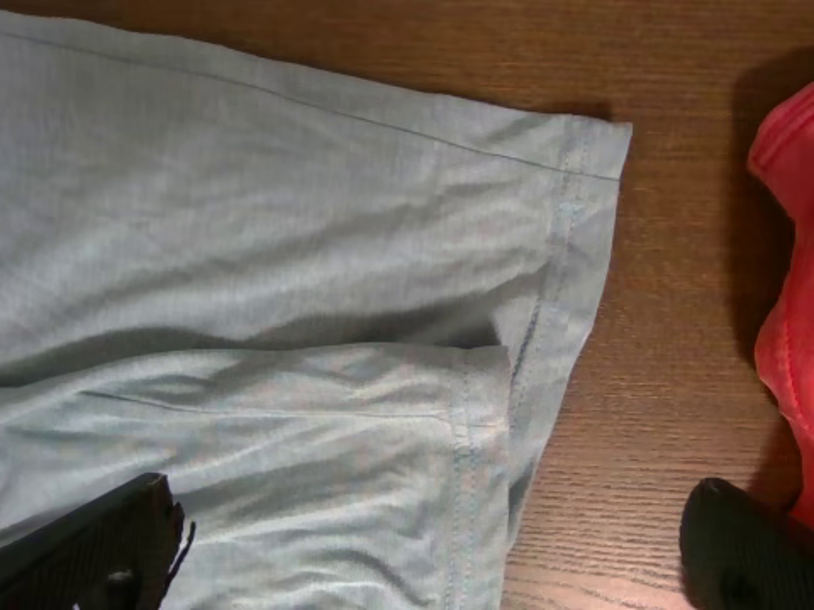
The alignment correction needed for the cloth @ (251, 260) in the tool frame is 67 millimetres left and 0 millimetres up.
The remaining forward travel before the fingers are even with the cloth @ (251, 260) is 122 millimetres.
